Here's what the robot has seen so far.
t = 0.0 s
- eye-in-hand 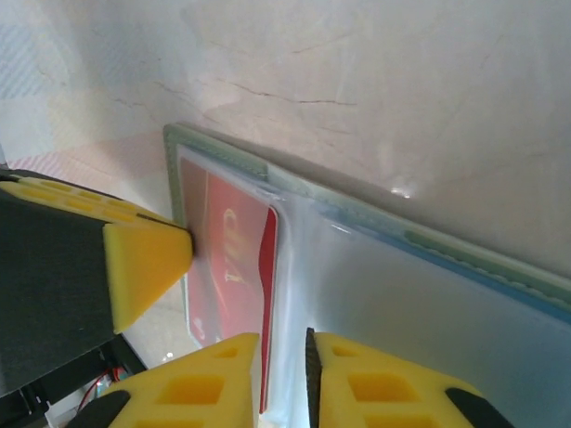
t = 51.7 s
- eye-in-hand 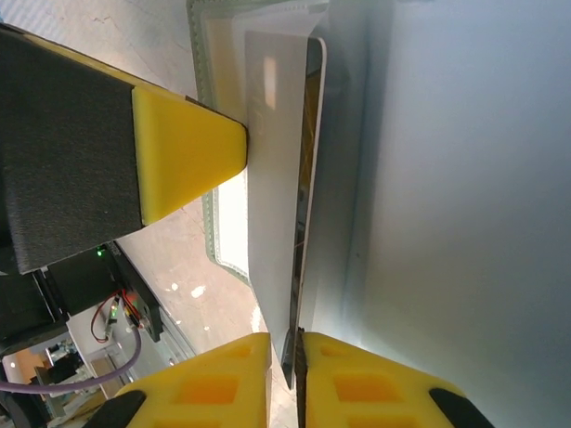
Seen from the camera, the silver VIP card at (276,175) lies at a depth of 10 cm.
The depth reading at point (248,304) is 18 cm.
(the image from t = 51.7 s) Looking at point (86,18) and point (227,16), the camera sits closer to point (227,16).
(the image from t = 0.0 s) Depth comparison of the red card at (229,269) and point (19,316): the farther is the red card at (229,269).
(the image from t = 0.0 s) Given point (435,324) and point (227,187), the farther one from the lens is point (227,187).
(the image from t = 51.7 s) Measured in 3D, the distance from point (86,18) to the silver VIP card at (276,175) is 19 cm.
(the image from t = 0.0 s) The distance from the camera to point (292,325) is 11 cm.
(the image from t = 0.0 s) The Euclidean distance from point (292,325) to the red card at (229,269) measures 3 cm.
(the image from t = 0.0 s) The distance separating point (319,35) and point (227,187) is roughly 6 cm.
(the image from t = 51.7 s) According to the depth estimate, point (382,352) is 11 cm from the camera.
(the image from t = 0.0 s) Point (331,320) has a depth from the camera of 10 cm.
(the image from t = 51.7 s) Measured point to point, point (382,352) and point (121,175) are 9 cm apart.
